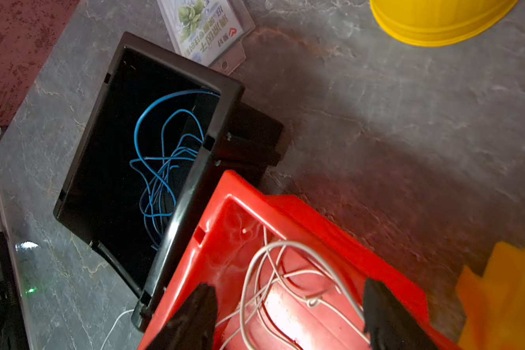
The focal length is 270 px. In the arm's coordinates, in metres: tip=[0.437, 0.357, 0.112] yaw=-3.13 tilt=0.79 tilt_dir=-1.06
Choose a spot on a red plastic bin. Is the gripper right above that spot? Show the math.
Red plastic bin: pixel (302, 227)
Where the gripper would land: (348, 256)
Error right in the image: about -0.002 m
Error up in the image: about 0.022 m
Image right, in the arm's axes = (cos(yaw), sin(yaw)) = (cos(-3.13), sin(-3.13)) = (-1.000, -0.012)
Image up, in the arm's axes = (-sin(yaw), cos(yaw)) = (0.012, -1.000)
Move = error right * image right + error up * image up = -0.002 * (-1.000, -0.012) + 0.022 * (0.012, -1.000) = (0.002, -0.022) m
New position = tip + move = (0.437, 0.357) + (0.002, -0.022) = (0.439, 0.335) m
Length of the move = sqrt(0.002^2 + (-0.022)^2) = 0.022 m
Lined up (within 0.02 m)? 0.022 >= 0.02, so no
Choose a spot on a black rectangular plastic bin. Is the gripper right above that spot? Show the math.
Black rectangular plastic bin: pixel (98, 210)
Where the gripper would land: (348, 256)
Error right in the image: about -0.196 m
Error up in the image: about 0.025 m
Image right, in the arm's axes = (cos(yaw), sin(yaw)) = (cos(-3.13), sin(-3.13)) = (-1.000, -0.012)
Image up, in the arm's axes = (-sin(yaw), cos(yaw)) = (0.012, -1.000)
Move = error right * image right + error up * image up = -0.196 * (-1.000, -0.012) + 0.025 * (0.012, -1.000) = (0.196, -0.023) m
New position = tip + move = (0.437, 0.357) + (0.196, -0.023) = (0.633, 0.334) m
Length of the move = sqrt(0.196^2 + (-0.023)^2) = 0.197 m
Lined up (within 0.02 m)? 0.197 >= 0.02, so no
